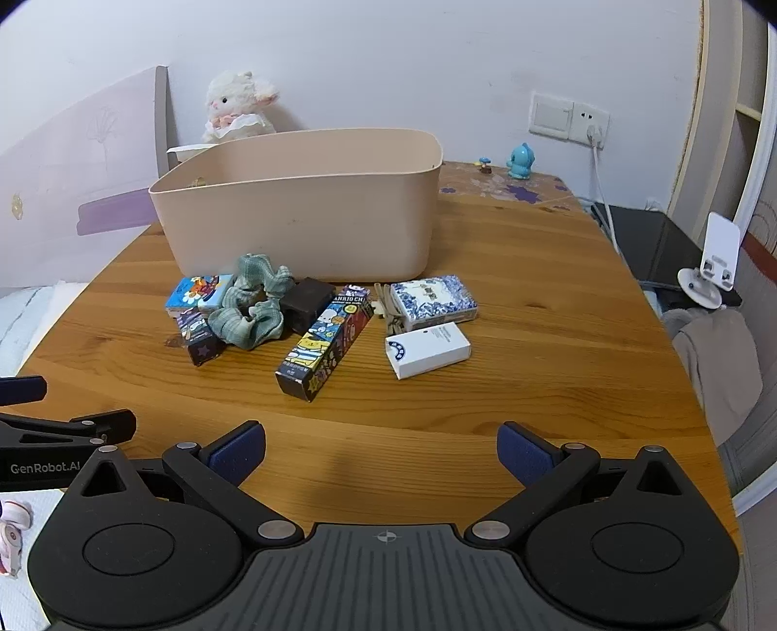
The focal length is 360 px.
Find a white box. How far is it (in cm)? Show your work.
Position in the image: (419, 351)
Opposite edges: (389, 359), (466, 338)
Size in the image = √((466 − 389)² + (359 − 338)²) = 80 px
Actual size ≈ 6.2 cm
Depth = focal length × actual size ÷ size in the image = 360 × 6.2 ÷ 80 = 27.9 cm
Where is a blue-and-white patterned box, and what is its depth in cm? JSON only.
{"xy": [435, 301], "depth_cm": 30.0}
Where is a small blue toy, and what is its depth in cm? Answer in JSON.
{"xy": [522, 158], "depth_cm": 57.9}
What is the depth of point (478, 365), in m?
0.28
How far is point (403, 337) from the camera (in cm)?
28.1
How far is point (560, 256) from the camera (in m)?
0.41
